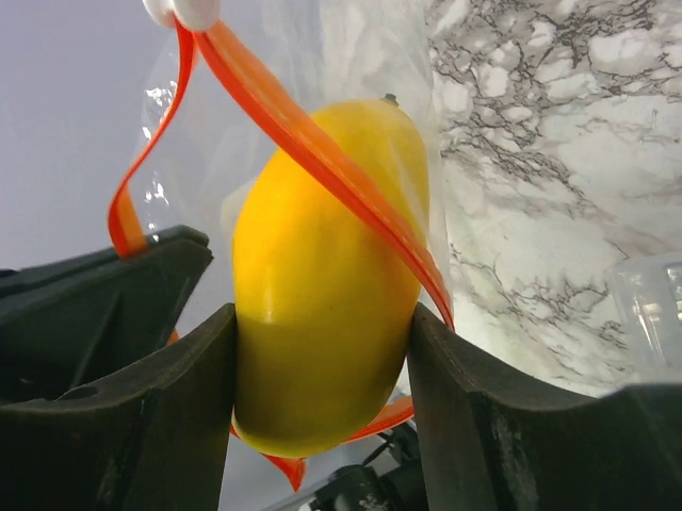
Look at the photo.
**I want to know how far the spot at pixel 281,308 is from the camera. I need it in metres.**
Approx. 0.113m

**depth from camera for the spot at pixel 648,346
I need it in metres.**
Approx. 0.250m

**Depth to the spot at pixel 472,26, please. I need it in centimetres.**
Approx. 31.8cm

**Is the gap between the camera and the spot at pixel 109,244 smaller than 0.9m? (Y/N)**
Y

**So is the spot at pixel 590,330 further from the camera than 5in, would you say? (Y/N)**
Y

